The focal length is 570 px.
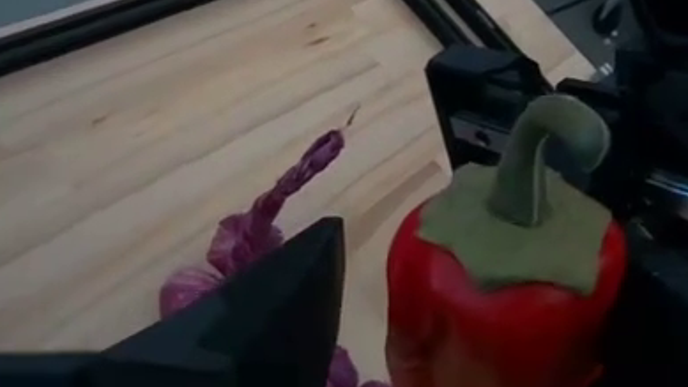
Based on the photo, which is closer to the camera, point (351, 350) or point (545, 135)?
point (545, 135)

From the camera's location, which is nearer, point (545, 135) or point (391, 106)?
point (545, 135)

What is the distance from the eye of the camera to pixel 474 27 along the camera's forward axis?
2.121 feet

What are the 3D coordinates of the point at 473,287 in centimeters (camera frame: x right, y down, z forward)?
(1.9, 1.4, 8.3)

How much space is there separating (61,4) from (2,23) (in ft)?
0.43

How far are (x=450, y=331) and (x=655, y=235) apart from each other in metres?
0.10

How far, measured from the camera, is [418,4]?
638 millimetres

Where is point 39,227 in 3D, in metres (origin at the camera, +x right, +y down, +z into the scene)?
(-0.208, 0.022, 0.427)

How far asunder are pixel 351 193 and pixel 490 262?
437 mm

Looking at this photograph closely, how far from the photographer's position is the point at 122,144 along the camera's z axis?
0.47 meters

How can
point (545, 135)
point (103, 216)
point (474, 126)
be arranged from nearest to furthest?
point (545, 135) → point (474, 126) → point (103, 216)

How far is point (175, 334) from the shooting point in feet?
0.22

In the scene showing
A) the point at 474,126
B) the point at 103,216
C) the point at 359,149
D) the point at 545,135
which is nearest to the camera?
the point at 545,135

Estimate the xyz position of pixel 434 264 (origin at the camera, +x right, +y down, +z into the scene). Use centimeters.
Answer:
(1.4, 1.1, 8.7)

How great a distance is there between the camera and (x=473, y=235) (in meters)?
0.09

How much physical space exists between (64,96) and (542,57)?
20.09 inches

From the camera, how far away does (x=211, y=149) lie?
49.2 cm

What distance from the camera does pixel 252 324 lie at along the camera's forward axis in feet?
0.22

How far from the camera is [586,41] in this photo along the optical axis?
2066mm

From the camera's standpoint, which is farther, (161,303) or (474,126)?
(161,303)

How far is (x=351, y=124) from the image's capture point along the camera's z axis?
0.55 metres

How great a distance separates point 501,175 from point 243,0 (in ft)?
1.73

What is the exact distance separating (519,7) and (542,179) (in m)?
0.68
